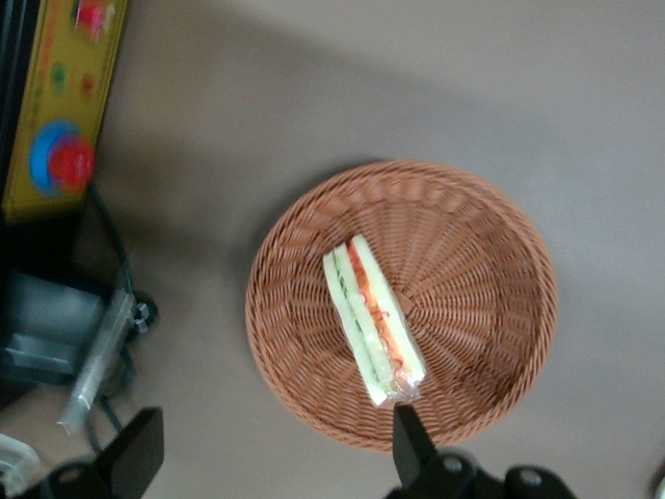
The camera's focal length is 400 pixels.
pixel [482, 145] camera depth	0.398 m
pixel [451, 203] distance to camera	0.386 m
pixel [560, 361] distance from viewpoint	0.442 m
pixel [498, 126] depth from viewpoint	0.394 m
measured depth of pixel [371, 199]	0.390 m
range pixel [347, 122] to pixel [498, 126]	0.148 m
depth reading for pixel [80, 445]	0.483 m
